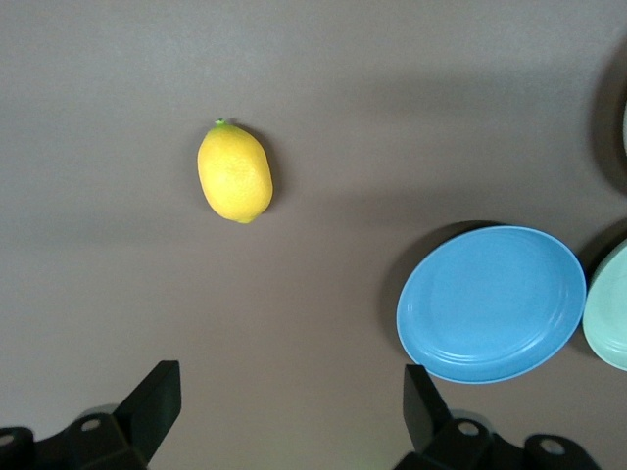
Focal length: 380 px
- If a camera held a short fixed distance away must tile images to capture a whole object, which of the blue plate at (x=493, y=303) or the lemon would need fewer tiles?
- the lemon
- When packing a bag, which of the lemon or the blue plate at (x=493, y=303) is the bulkier item to fit in?
- the blue plate
